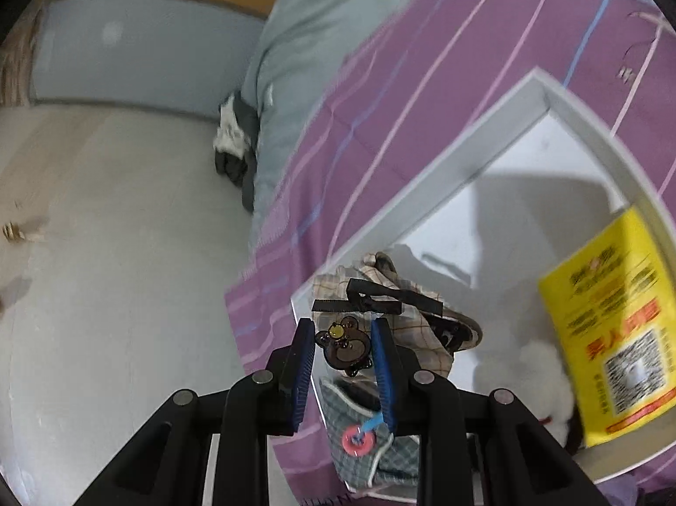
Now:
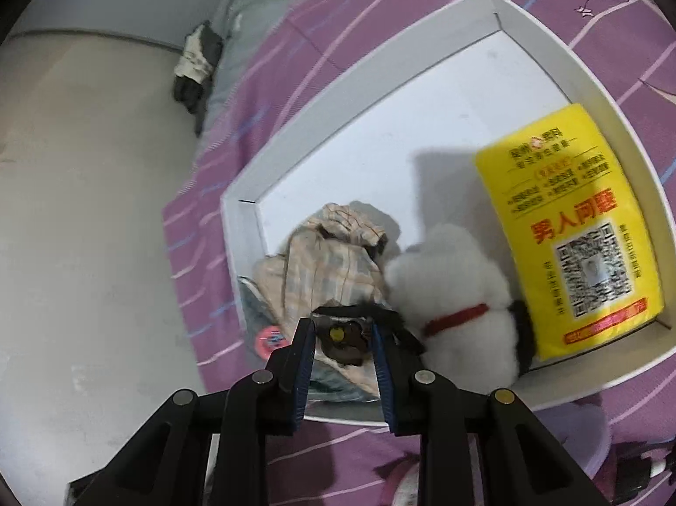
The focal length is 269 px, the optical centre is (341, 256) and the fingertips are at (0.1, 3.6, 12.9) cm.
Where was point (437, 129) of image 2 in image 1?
[500, 242]
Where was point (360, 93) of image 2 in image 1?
[422, 204]
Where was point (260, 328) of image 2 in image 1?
[343, 426]
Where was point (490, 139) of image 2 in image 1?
[554, 263]
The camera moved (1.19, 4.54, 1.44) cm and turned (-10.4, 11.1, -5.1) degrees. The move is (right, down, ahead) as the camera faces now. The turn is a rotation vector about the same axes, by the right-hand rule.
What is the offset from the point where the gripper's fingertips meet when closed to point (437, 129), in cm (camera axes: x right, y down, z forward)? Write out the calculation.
Same point in image 1: (500, 242)
Lens distortion: too large to triangulate
Depth: about 13.7 cm
Right of the camera: about 5.6 cm
Down from the camera: about -7.4 cm
Offset = (right, down, depth) - fingertips = (5.6, -7.4, 13.7) - (0.1, 3.6, 12.9) = (5.5, -11.0, 0.8) cm
Between the fingers? no
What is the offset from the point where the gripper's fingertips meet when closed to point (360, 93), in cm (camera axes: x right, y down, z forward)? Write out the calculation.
Same point in image 1: (422, 204)
Lens distortion: too large to triangulate
Depth: about 15.3 cm
Right of the camera: about 1.2 cm
Down from the camera: about -10.7 cm
Offset = (right, down, depth) - fingertips = (1.2, -10.7, 15.3) - (0.1, 3.6, 12.9) = (1.1, -14.3, 2.4) cm
Between the fingers? no
